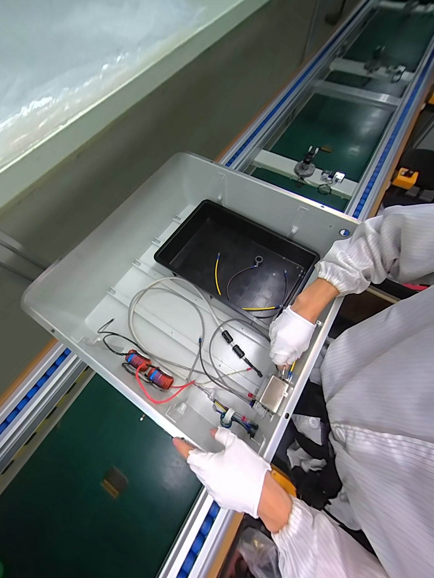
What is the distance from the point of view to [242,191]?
0.648 metres

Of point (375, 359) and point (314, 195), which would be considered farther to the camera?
point (314, 195)

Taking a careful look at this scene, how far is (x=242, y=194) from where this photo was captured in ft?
2.156

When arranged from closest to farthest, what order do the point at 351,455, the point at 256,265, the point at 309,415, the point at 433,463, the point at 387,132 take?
the point at 433,463
the point at 351,455
the point at 309,415
the point at 256,265
the point at 387,132

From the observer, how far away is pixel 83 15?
304mm

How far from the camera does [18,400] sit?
24.97 inches

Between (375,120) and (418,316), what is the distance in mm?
2080

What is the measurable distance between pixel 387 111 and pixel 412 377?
207.7cm

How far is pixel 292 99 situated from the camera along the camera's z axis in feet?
3.548

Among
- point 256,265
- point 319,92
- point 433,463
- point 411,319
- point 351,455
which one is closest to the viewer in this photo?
point 433,463

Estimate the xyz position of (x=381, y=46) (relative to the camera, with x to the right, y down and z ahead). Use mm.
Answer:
(1354, -1997, 1716)

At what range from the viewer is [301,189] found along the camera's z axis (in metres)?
1.185

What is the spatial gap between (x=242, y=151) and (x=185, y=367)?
113.9cm

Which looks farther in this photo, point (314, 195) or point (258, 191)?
point (314, 195)

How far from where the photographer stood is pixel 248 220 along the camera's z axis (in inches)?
27.28

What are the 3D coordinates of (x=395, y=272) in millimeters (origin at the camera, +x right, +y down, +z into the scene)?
(332, -31, 389)

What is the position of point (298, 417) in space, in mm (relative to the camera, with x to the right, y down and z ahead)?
(179, 283, 461)

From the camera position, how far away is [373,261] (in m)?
0.378

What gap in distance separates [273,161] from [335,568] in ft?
4.649

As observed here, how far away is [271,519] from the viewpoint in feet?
0.957

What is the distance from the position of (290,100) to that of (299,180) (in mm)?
395

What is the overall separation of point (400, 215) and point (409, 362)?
0.712 ft

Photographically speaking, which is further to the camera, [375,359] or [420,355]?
[375,359]
